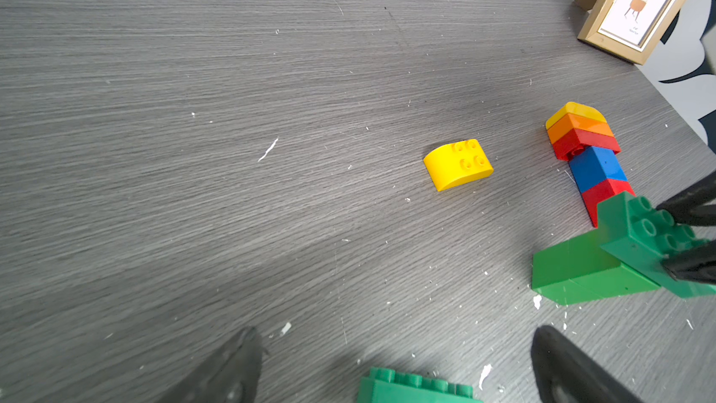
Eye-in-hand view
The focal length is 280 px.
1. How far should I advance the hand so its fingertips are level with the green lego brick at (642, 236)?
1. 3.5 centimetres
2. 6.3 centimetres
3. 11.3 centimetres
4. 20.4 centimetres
2
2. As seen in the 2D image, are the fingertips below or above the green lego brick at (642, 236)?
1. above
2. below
2
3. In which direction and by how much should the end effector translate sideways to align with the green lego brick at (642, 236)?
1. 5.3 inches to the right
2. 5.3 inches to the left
1
